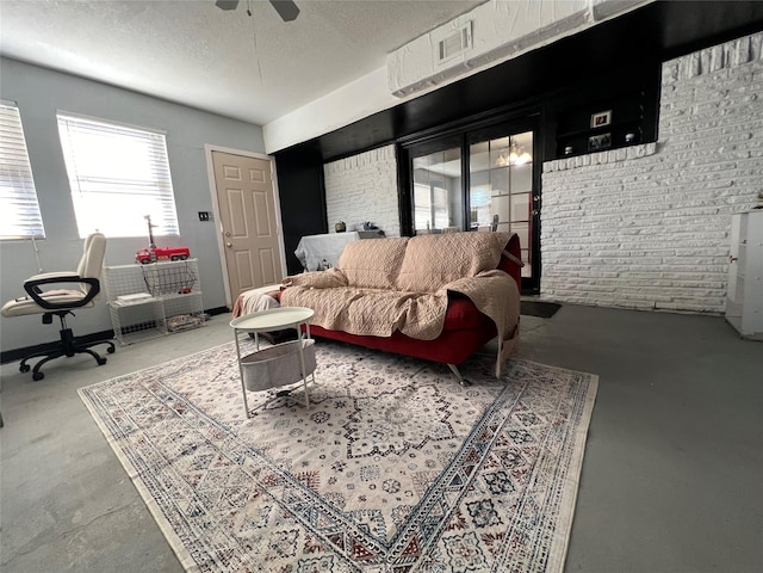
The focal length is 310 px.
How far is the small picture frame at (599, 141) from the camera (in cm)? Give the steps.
Opposite edges: (587, 145), (611, 140)
Physical size ≈ 24.3 cm
Size in the image = √((611 − 587)² + (145 − 140)²) = 25 px
Depth = focal length × physical size ÷ size in the image = 310 × 24.3 ÷ 25 = 301.3 cm
